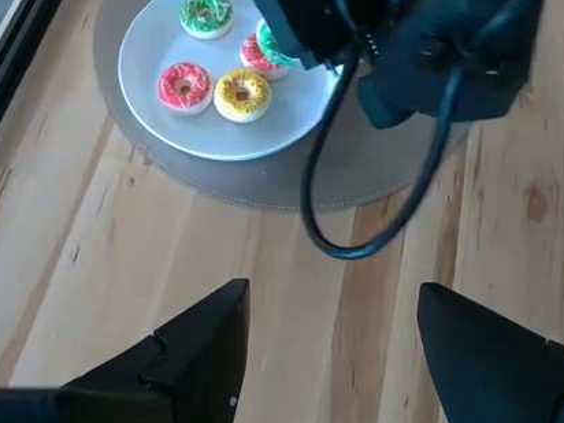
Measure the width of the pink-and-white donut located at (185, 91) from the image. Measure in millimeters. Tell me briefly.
Somewhere near 48 millimeters.
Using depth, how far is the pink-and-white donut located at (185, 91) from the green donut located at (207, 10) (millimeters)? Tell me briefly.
They're about 90 millimeters apart.
